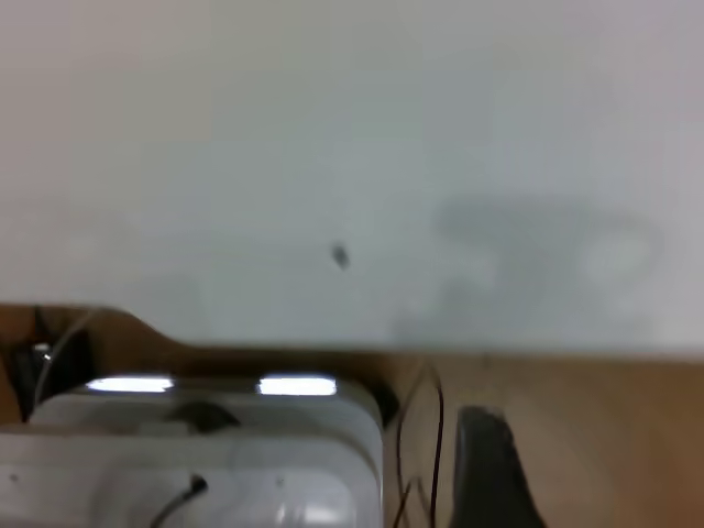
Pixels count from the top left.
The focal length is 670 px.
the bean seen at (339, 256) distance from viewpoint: 17 in
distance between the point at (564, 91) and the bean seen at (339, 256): 7 in
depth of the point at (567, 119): 17 in
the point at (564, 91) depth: 17 in
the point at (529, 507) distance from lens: 4 in
